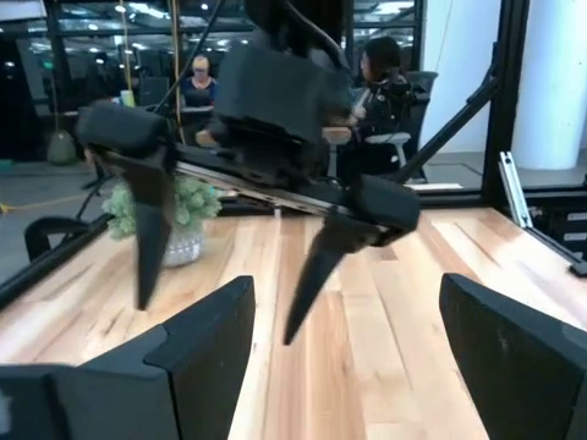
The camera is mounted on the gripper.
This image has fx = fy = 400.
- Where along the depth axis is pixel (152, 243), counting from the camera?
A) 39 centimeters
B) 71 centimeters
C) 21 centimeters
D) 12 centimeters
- C)
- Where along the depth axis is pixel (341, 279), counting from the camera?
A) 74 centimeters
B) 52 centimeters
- B)
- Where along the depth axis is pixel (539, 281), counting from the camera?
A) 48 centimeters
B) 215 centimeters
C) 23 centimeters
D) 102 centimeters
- A)
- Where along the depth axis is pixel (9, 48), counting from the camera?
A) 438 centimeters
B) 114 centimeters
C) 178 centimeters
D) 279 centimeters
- A)
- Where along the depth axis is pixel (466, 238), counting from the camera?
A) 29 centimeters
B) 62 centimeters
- B)
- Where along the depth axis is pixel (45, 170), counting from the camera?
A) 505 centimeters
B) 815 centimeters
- A)
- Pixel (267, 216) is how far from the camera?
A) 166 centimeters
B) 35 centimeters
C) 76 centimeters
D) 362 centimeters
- C)
